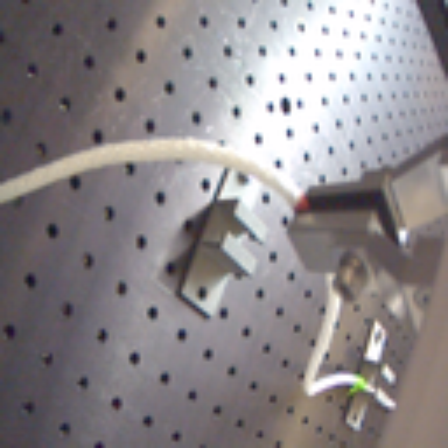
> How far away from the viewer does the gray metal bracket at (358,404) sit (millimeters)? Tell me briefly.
Maybe 362 mm.
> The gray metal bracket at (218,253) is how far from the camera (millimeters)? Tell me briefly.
Roughly 235 mm from the viewpoint.
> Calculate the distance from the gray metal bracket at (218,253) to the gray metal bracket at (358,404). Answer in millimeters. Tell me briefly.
Estimated: 234 mm.
